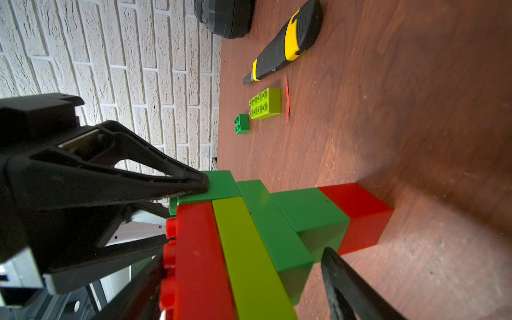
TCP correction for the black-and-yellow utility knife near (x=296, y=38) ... right 46 millimeters, then up 106 millimeters
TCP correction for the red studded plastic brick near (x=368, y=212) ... right 74 millimeters, then up 10 millimeters
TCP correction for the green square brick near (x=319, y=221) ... right 38 millimeters, then up 15 millimeters
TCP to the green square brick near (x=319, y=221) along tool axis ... 10 millimeters
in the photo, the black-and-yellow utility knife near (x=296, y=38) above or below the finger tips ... above
